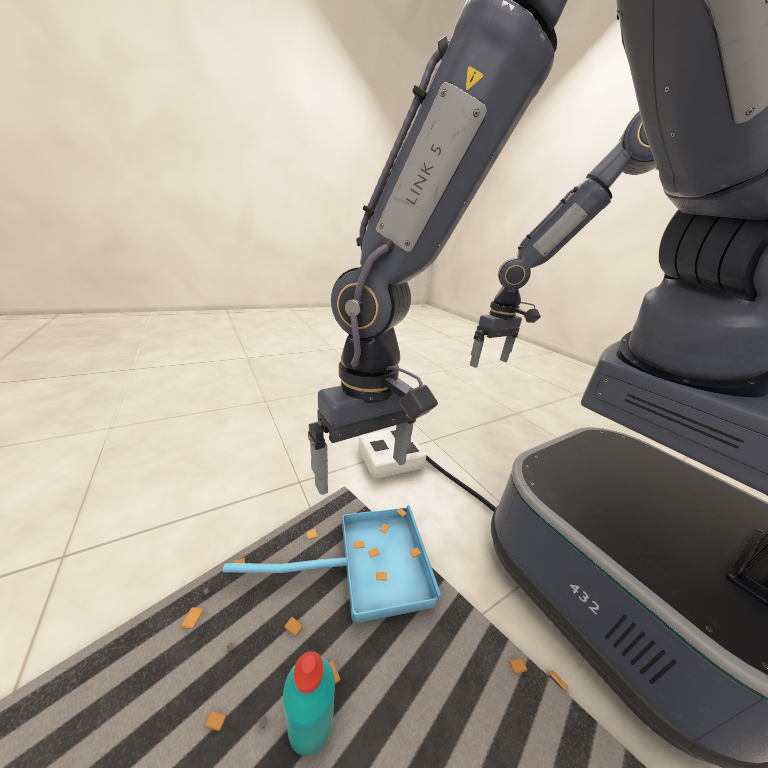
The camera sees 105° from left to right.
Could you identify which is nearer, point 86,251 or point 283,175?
point 86,251

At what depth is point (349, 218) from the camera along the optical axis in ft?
8.570

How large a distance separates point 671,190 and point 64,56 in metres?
2.793

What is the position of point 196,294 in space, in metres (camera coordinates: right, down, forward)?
(-1.459, -0.696, 2.287)

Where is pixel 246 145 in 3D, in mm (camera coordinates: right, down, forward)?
(-963, -1670, 2059)

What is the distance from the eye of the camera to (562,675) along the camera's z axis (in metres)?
0.524

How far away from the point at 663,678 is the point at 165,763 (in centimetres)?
69.3

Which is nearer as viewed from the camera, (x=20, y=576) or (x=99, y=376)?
(x=20, y=576)

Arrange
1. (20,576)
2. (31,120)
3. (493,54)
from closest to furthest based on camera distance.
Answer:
1. (493,54)
2. (20,576)
3. (31,120)

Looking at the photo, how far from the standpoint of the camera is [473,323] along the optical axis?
2.831m

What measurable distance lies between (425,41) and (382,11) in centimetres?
40.0

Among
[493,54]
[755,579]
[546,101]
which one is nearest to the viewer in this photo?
[493,54]

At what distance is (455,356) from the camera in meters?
1.954

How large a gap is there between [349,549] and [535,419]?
1016 mm

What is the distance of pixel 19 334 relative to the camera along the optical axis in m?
1.603

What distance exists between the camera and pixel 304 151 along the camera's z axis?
2.239m

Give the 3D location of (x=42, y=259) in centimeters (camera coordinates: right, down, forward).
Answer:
(-210.7, -76.8, 181.3)

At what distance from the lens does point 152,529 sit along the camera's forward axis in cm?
69.3

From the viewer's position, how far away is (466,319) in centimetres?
295.5

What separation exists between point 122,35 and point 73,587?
8.721ft

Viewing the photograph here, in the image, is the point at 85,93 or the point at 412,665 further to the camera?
the point at 85,93

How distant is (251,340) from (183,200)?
3.721 ft

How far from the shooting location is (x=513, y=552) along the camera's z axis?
0.613m
